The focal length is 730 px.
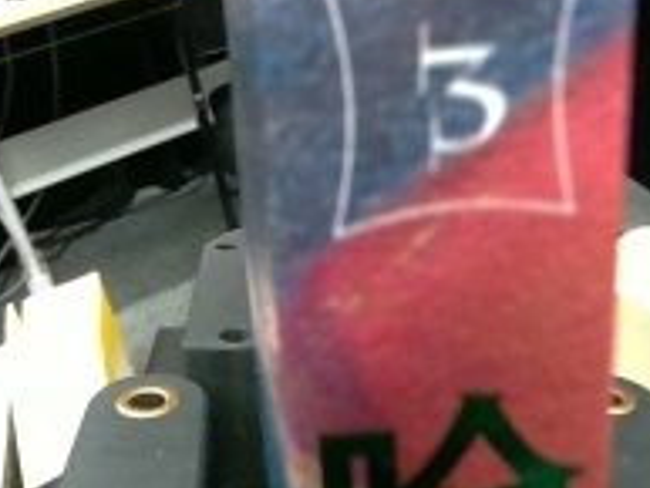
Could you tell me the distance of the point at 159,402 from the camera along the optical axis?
78mm

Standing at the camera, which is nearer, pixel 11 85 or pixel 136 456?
pixel 136 456

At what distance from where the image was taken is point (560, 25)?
1.67 inches

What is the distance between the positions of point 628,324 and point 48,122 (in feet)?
5.987

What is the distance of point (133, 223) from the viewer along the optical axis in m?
2.128

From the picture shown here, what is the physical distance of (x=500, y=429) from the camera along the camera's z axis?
0.159 feet

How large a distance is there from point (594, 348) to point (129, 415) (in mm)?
46

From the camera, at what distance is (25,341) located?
7.77 inches

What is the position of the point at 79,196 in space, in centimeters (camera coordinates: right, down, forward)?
(-72.3, -13.7, 212.6)

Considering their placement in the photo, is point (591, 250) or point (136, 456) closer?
point (591, 250)

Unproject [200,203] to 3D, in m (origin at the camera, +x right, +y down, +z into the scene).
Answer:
(-0.373, -0.117, 2.172)

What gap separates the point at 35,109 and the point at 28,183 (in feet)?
0.608

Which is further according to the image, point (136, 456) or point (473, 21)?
point (136, 456)

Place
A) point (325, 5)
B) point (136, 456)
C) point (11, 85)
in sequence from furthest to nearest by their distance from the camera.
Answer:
point (11, 85)
point (136, 456)
point (325, 5)

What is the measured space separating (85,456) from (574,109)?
5.1cm

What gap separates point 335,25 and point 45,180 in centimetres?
195.3

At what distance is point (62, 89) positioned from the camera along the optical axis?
6.034ft

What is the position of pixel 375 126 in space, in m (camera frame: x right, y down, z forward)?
(0.003, -0.007, 0.043)

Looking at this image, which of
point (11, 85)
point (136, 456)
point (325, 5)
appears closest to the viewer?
point (325, 5)

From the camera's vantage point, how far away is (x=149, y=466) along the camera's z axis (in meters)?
0.065

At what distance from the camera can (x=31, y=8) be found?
131.4 cm

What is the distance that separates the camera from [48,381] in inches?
7.10

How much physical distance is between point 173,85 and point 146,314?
2.036ft
